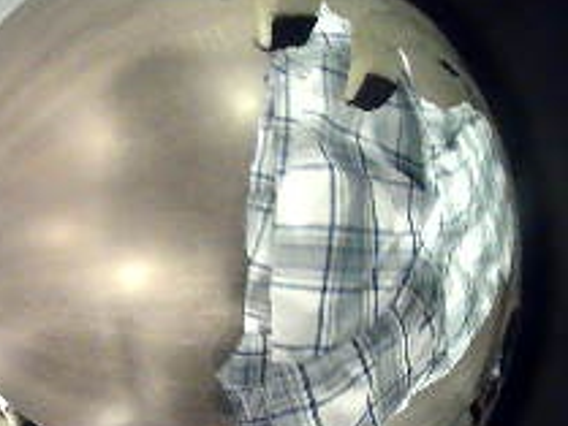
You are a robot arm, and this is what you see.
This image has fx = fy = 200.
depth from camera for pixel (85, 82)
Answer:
roughly 124 millimetres
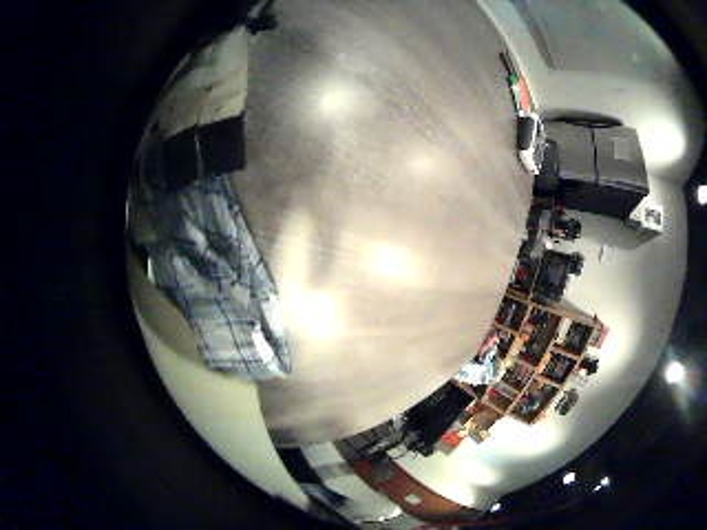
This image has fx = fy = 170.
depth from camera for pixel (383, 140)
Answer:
roughly 144 millimetres
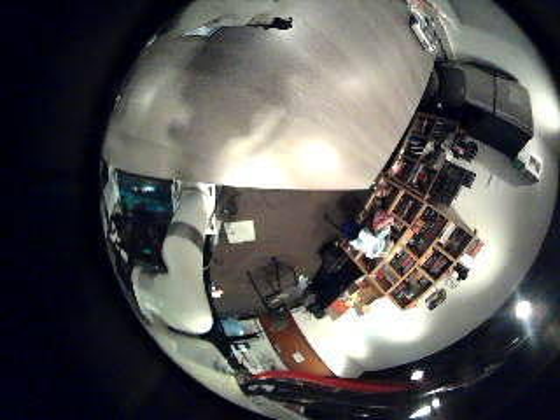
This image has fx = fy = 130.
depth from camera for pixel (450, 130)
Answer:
roughly 1495 millimetres
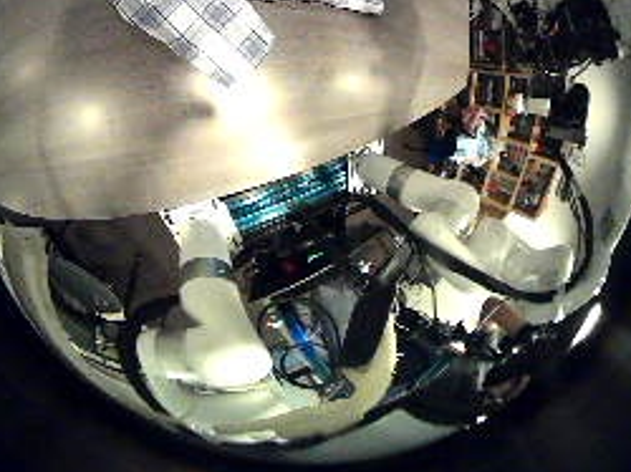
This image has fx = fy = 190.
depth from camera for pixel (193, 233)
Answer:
roughly 348 millimetres
